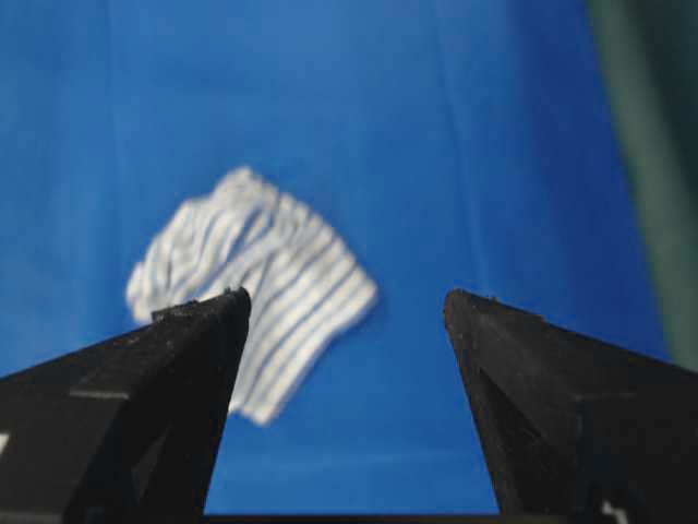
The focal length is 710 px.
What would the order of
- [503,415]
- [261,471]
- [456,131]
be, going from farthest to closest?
[456,131]
[261,471]
[503,415]

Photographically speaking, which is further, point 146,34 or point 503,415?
point 146,34

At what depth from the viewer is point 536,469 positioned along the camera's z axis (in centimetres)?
11.4

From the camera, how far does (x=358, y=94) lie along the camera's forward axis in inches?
23.76

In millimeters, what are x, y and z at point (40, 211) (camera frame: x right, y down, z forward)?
(-225, -45, 525)

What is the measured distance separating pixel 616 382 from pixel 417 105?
0.547 meters

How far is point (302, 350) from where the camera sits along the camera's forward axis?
521 millimetres

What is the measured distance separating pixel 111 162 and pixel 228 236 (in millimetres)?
111

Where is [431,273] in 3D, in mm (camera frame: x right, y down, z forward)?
(69, 1, 564)

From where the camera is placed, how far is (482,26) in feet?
2.126

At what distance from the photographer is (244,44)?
1.969 feet

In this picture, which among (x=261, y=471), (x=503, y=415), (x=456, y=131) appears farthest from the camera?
(x=456, y=131)

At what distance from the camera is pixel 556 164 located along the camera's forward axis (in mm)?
614

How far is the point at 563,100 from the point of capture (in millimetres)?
637

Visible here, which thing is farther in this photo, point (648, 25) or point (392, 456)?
point (648, 25)

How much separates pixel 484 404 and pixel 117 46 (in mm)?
536

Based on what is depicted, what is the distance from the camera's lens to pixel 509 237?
1.918 ft

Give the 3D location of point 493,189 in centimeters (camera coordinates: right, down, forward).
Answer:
(12.5, -7.0, 59.7)

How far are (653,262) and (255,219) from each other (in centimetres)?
33.3

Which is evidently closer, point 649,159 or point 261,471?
point 261,471

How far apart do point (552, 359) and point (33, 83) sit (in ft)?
1.825

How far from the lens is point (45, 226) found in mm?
522

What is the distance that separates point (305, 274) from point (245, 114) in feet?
0.495
